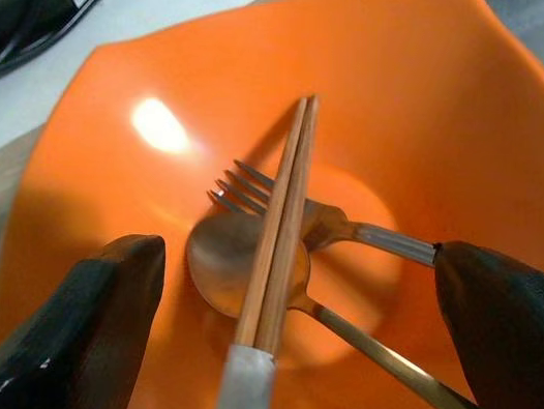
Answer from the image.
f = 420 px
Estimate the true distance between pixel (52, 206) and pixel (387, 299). 13.0 centimetres
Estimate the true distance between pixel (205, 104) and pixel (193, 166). 2.7 centimetres
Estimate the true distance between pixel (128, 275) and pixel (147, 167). 10.6 centimetres
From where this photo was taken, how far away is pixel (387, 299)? 16.4 centimetres
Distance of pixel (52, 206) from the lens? 15.0 centimetres
